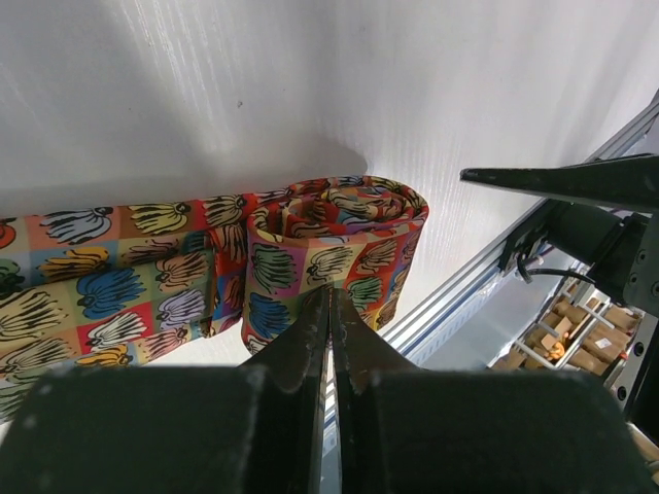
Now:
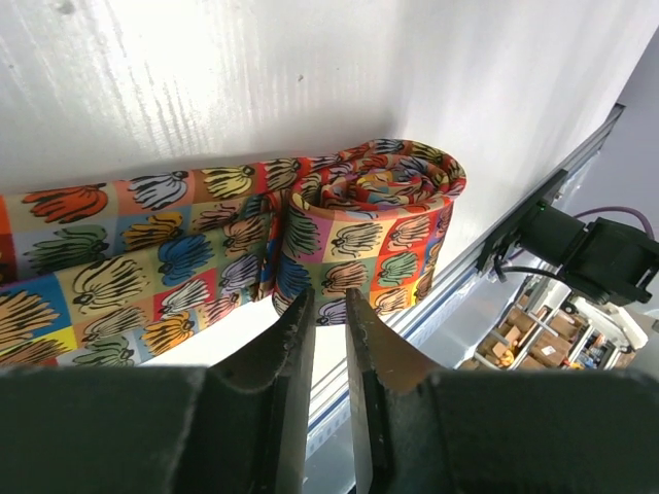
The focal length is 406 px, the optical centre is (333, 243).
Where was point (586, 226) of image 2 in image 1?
[622, 221]
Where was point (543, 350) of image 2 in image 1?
[597, 343]
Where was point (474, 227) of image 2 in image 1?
[490, 227]
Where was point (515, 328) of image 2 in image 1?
[566, 320]
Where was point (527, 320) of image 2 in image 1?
[579, 311]
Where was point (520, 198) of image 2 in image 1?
hidden
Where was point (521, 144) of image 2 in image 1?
[538, 138]
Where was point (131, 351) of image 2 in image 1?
hidden
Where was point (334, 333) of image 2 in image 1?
hidden
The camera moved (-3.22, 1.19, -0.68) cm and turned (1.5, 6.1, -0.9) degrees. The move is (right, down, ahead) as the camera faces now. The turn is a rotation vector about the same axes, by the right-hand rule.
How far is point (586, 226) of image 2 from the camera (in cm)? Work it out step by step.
In image 1: (622, 221)
Lens distortion: small
With the camera's turn undone = (622, 221) rotated by (-1.5, -6.1, 0.9) degrees = (561, 237)
Disparity in x = 561 − 586 = -25 px
Pixels from centre = 561 − 333 = 228 px
Depth = (focal length × move right − pixels from centre × move ahead) / disparity = (406 × (-3.22) − 228 × (-0.68)) / (-25) = (-1307.32 − (-155.04)) / (-25) = -1152.28 / (-25) = 46.1 cm
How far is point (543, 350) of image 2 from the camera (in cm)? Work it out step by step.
In image 1: (597, 343)
Lens distortion: small
With the camera's turn undone = (597, 343) rotated by (-1.5, -6.1, 0.9) degrees = (539, 352)
Disparity in x = 539 − 543 = -4 px, too small to triangulate
Estimated depth ≈ 361.6 cm
